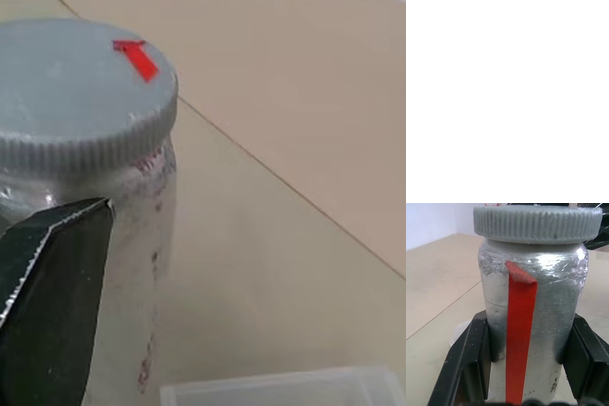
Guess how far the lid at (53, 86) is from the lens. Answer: The depth is 0.117 metres.
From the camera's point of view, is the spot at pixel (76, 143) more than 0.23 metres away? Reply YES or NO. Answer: NO
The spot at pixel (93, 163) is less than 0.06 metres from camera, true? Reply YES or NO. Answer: NO
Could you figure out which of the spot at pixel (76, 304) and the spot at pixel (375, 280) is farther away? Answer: That's the spot at pixel (375, 280).
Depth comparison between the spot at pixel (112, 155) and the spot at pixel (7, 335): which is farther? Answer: I'd go with the spot at pixel (112, 155).
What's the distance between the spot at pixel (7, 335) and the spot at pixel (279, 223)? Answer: It's about 0.304 metres.
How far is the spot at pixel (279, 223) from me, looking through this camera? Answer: 0.359 metres or so.
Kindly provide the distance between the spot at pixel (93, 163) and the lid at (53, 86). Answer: Around 0.021 metres, point to point.
